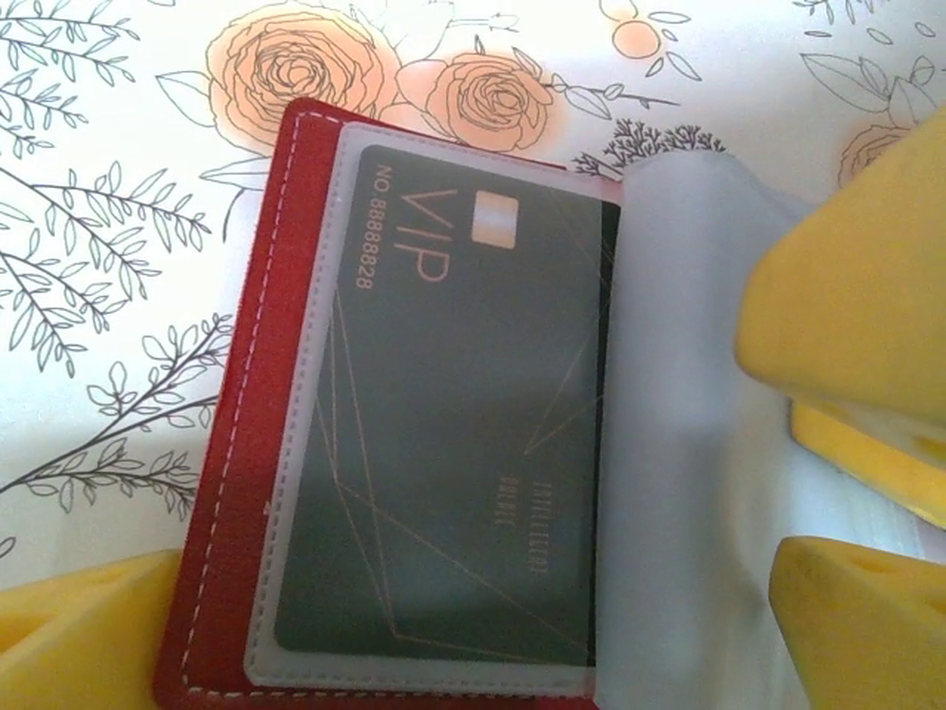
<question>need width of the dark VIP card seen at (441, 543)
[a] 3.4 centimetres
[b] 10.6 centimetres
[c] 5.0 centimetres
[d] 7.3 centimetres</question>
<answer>[c] 5.0 centimetres</answer>
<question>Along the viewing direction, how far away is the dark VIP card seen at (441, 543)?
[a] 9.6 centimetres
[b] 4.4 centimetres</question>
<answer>[a] 9.6 centimetres</answer>
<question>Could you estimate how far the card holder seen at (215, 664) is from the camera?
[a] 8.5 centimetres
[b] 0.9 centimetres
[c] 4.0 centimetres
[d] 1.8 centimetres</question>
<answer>[a] 8.5 centimetres</answer>
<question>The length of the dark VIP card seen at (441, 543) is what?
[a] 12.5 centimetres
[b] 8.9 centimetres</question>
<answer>[b] 8.9 centimetres</answer>
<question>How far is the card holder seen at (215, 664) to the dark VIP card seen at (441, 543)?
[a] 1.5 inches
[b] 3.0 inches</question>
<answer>[a] 1.5 inches</answer>
